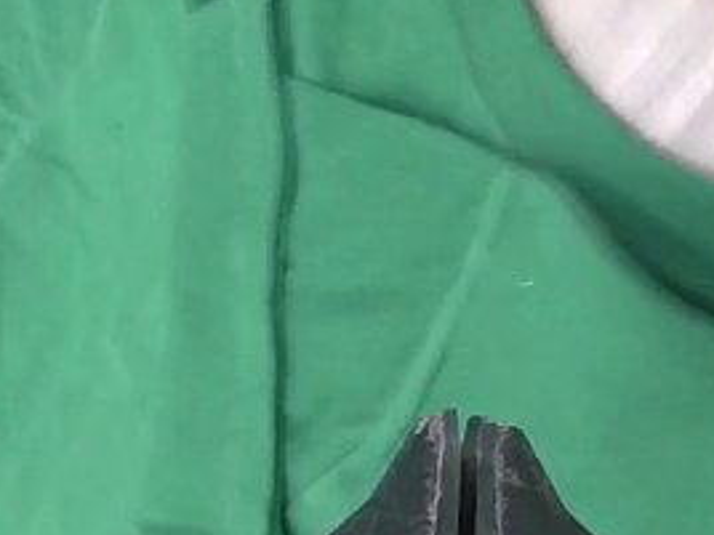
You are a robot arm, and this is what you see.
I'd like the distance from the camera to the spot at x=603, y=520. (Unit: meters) 0.244
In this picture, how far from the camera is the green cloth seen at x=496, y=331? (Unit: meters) 0.271
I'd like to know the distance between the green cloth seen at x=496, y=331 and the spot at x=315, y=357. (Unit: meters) 0.069
